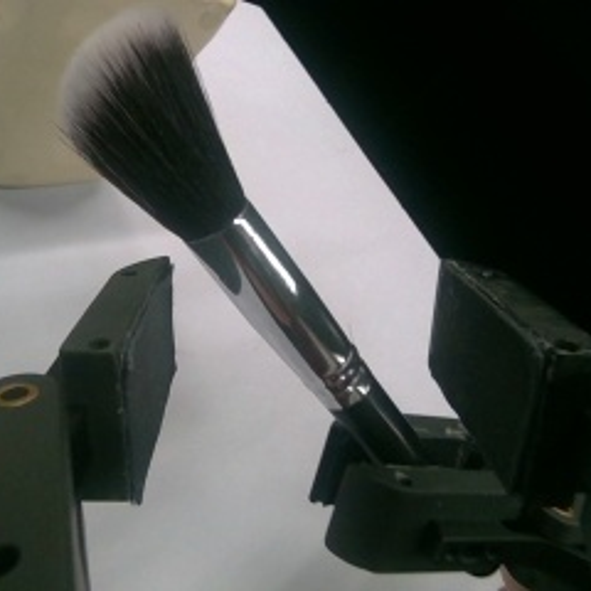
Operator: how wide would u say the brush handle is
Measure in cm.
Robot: Around 1.2 centimeters
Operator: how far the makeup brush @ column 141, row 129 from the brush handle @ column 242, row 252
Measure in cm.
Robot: Around 2.7 centimeters
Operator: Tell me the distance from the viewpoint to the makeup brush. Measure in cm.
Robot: Around 8.1 centimeters
